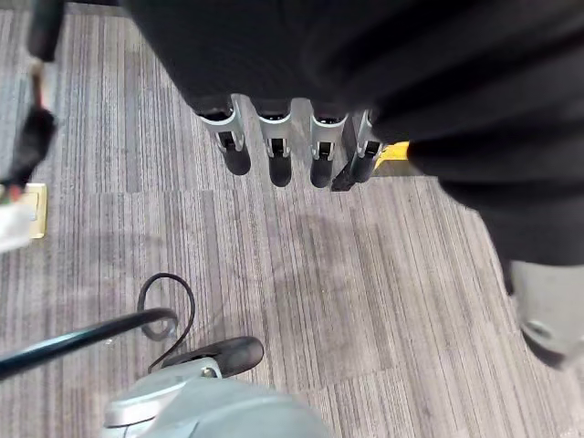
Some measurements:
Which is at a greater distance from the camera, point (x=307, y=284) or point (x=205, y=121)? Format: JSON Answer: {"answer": "point (x=307, y=284)"}
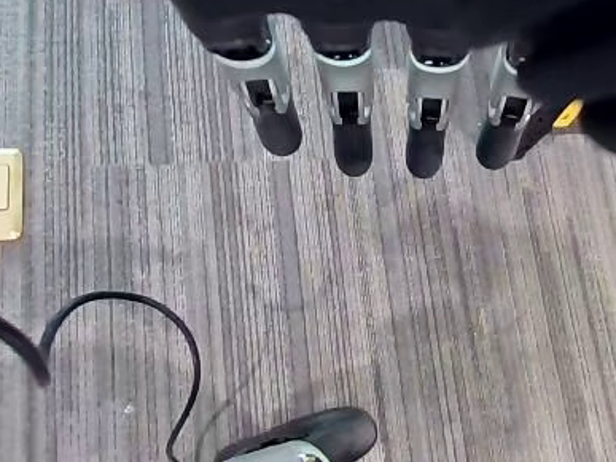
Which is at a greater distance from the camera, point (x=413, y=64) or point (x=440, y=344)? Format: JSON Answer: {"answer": "point (x=440, y=344)"}
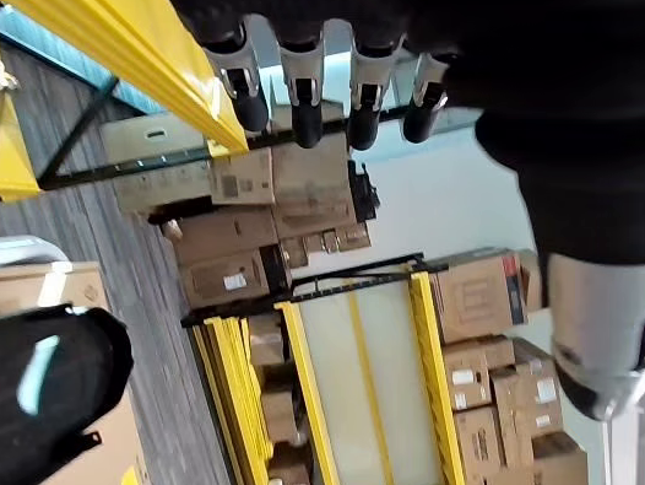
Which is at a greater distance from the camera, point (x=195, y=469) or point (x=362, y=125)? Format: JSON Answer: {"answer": "point (x=195, y=469)"}
